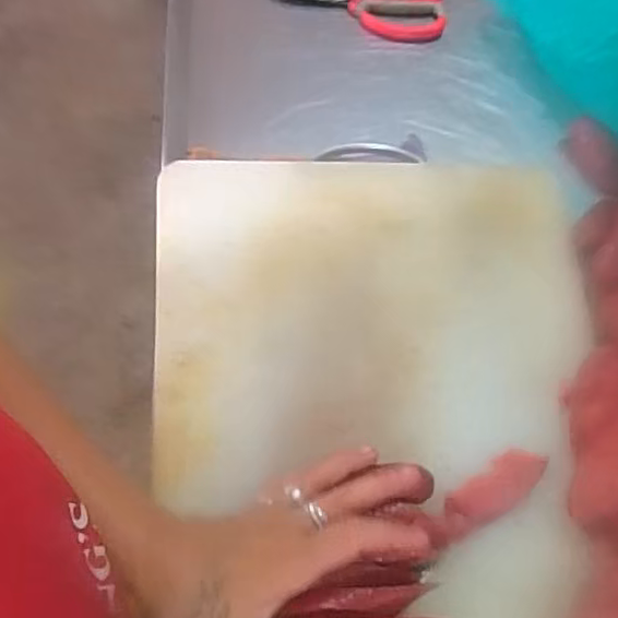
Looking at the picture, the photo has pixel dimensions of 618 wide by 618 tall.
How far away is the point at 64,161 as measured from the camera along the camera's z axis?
1.597 m

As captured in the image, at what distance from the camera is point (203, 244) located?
46.6 centimetres

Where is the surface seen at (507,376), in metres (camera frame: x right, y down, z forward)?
(0.129, 0.045, 0.442)

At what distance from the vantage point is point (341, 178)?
50.6cm

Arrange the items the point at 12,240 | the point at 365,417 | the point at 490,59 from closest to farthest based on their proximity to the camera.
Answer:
the point at 365,417, the point at 490,59, the point at 12,240

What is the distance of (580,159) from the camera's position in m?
0.562

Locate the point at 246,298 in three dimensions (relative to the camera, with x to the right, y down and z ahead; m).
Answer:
(-0.042, -0.006, 0.453)

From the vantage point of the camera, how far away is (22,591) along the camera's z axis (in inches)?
8.46

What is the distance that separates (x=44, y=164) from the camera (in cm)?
159.1

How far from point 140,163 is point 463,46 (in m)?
1.117

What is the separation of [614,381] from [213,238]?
0.903 feet

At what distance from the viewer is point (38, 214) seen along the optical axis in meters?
1.519

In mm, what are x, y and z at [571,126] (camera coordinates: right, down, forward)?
(208, -143, 564)

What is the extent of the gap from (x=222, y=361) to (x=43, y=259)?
1.153 metres

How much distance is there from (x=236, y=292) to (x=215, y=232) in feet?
0.154

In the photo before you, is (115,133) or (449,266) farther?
(115,133)

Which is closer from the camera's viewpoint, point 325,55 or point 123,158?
point 325,55

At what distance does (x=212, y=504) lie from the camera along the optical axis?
0.390 m

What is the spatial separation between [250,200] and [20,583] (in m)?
0.324

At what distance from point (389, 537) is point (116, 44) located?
5.639 ft

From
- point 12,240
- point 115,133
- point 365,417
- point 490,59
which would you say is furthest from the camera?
point 115,133

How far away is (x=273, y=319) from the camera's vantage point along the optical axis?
0.449 m

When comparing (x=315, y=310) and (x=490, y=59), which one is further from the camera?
(x=490, y=59)
